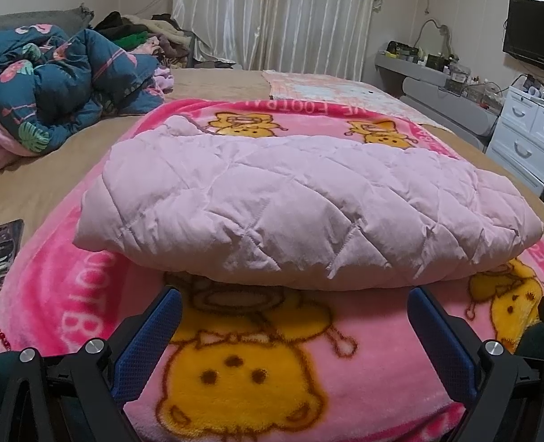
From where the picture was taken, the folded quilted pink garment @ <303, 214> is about 0.234 m away.
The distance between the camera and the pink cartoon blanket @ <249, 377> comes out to 0.218 m.
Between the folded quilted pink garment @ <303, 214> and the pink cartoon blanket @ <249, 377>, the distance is 0.153 m.
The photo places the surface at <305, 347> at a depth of 0.243 m.
